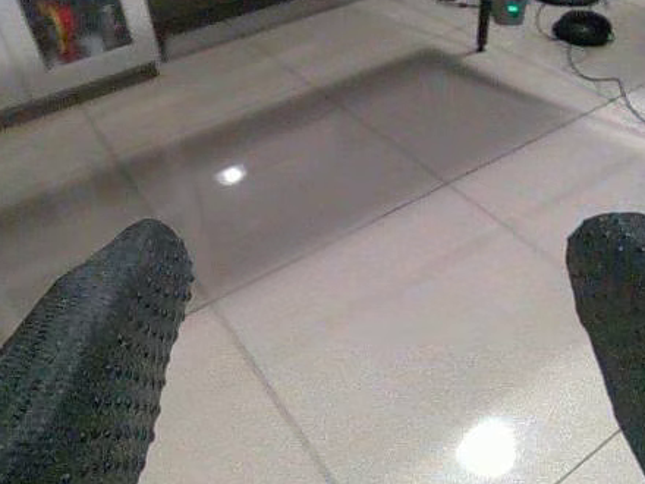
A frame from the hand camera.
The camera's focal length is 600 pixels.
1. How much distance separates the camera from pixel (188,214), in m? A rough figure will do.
1.18
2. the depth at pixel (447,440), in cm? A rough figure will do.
82
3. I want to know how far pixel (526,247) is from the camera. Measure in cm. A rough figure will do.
106
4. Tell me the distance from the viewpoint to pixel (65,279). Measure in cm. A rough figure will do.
8
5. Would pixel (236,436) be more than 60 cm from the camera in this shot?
Yes
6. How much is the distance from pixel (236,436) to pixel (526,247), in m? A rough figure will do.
0.59
